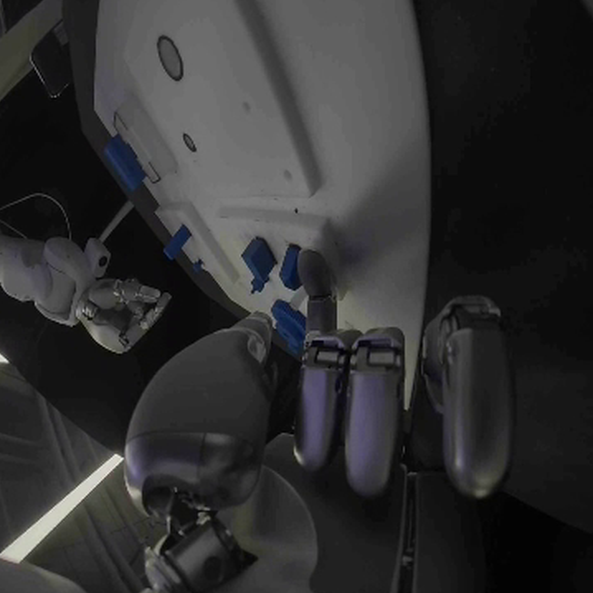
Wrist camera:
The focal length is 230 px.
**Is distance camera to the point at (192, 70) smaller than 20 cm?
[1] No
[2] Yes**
2

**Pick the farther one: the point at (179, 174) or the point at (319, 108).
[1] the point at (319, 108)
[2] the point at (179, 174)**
2

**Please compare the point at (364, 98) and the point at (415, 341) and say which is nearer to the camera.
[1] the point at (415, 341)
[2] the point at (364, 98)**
2

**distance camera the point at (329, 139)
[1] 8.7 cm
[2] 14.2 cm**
1

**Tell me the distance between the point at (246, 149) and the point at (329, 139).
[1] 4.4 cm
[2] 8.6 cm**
1

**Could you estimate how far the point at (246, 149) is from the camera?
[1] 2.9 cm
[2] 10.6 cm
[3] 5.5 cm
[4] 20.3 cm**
2

